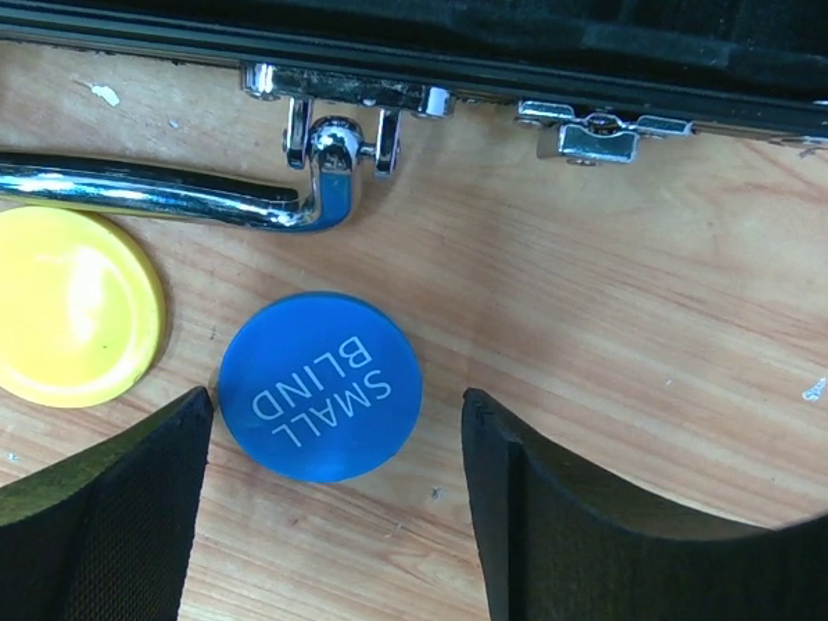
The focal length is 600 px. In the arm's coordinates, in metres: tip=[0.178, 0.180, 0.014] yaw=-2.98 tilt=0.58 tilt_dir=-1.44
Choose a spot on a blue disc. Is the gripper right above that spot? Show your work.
Blue disc: at (319, 387)
Going straight down, the gripper lands at: (338, 404)
Offset right in the picture ≈ -0.005 m
Offset up in the picture ≈ 0.007 m
Picture right, in the arm's axes = (cos(yaw), sin(yaw)) = (cos(-2.98), sin(-2.98)) = (-0.987, -0.161)
Picture up, in the arm's axes = (-sin(yaw), cos(yaw)) = (0.161, -0.987)
Move = offset right × picture right + offset up × picture up = -0.005 × (-0.987, -0.161) + 0.007 × (0.161, -0.987) = (0.006, -0.006) m
Goal = tip + move = (0.178, 0.180) + (0.006, -0.006) = (0.184, 0.174) m
Length of the move = √(0.006² + (-0.006)²) = 0.008 m
Lined up (within 0.02 m)? 0.008 < 0.02, so yes
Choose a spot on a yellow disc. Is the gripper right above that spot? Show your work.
Yellow disc: at (56, 305)
Going straight down, the gripper lands at: (338, 404)
Offset right in the picture ≈ -0.067 m
Offset up in the picture ≈ 0.026 m
Picture right, in the arm's axes = (cos(yaw), sin(yaw)) = (cos(-2.98), sin(-2.98)) = (-0.987, -0.161)
Picture up, in the arm's axes = (-sin(yaw), cos(yaw)) = (0.161, -0.987)
Move = offset right × picture right + offset up × picture up = -0.067 × (-0.987, -0.161) + 0.026 × (0.161, -0.987) = (0.070, -0.015) m
Goal = tip + move = (0.178, 0.180) + (0.070, -0.015) = (0.248, 0.165) m
Length of the move = √(0.070² + (-0.015)²) = 0.072 m
Lined up (within 0.02 m)? 0.072 ≥ 0.02, so no
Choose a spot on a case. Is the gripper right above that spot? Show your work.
Case: at (612, 53)
Going straight down, the gripper lands at: (338, 404)
Offset right in the picture ≈ 0.044 m
Offset up in the picture ≈ 0.075 m
Picture right, in the arm's axes = (cos(yaw), sin(yaw)) = (cos(-2.98), sin(-2.98)) = (-0.987, -0.161)
Picture up, in the arm's axes = (-sin(yaw), cos(yaw)) = (0.161, -0.987)
Move = offset right × picture right + offset up × picture up = 0.044 × (-0.987, -0.161) + 0.075 × (0.161, -0.987) = (-0.031, -0.081) m
Goal = tip + move = (0.178, 0.180) + (-0.031, -0.081) = (0.147, 0.099) m
Length of the move = √((-0.031)² + (-0.081)²) = 0.087 m
Lined up (within 0.02 m)? 0.087 ≥ 0.02, so no
